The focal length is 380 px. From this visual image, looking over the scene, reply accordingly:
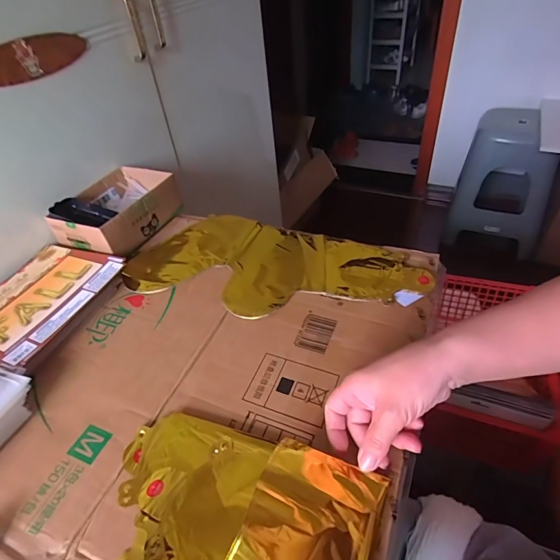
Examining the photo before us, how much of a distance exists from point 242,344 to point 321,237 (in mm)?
234

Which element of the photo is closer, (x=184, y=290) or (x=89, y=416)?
(x=89, y=416)

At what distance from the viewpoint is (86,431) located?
0.402m

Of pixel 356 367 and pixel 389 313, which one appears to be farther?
pixel 389 313

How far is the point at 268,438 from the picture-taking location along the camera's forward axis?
14.83 inches

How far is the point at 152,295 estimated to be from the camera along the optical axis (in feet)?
1.809

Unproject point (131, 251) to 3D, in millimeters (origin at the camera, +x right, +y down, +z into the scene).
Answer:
(-248, -48, 635)

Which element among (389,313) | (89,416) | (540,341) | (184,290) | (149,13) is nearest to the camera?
(540,341)

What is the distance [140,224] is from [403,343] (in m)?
0.456

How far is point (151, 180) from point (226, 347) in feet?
1.305

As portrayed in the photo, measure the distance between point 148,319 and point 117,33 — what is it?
0.515m

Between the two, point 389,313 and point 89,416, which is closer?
point 89,416

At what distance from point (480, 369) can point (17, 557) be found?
42.1 centimetres

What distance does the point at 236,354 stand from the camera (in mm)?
456

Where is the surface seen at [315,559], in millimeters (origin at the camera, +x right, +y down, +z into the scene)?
(26, 204, 278)

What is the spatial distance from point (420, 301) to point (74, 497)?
44.2cm

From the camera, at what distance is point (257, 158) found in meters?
1.345

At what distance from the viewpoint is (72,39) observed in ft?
1.972

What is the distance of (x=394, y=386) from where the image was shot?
0.308 meters

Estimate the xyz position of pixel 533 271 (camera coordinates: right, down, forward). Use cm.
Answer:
(123.6, -3.9, 185.4)

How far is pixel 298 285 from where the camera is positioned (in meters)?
0.534

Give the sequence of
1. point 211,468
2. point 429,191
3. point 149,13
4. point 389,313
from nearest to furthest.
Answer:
point 211,468 → point 389,313 → point 149,13 → point 429,191

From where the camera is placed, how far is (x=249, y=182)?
138.8 centimetres
